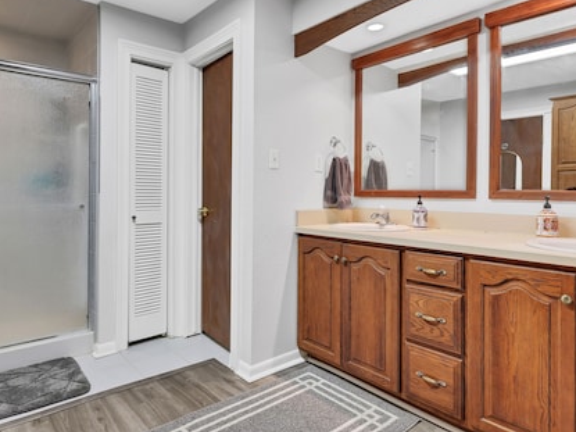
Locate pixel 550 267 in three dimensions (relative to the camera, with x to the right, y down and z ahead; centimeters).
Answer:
(94, 18, 145)

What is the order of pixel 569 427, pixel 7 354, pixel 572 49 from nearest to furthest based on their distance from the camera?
pixel 569 427 < pixel 572 49 < pixel 7 354

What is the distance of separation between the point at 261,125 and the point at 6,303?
1882 mm

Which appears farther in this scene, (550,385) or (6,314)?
(6,314)

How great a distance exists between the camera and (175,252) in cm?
283

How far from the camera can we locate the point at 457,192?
224 cm

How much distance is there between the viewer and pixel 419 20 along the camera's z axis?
2.19 m

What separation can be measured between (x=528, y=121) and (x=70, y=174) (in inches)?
106

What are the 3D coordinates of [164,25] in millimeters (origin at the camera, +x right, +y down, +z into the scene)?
(-913, -1396, 2644)

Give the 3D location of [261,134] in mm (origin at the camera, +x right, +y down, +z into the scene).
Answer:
(-164, -486, 2193)

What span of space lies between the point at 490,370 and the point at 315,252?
3.41 feet

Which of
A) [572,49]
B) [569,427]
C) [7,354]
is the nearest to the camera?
[569,427]

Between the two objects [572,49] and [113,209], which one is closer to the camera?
[572,49]

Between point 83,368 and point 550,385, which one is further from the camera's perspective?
point 83,368

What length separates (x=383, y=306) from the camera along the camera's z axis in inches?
77.8

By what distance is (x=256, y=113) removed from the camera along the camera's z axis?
2154 millimetres

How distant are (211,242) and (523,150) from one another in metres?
2.00

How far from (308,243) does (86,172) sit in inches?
61.2

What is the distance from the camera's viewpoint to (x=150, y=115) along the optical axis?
2.63 meters

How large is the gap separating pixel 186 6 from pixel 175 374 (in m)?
2.38

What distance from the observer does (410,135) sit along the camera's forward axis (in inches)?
98.6

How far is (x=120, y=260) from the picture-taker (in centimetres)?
254

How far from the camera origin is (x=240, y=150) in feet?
7.37
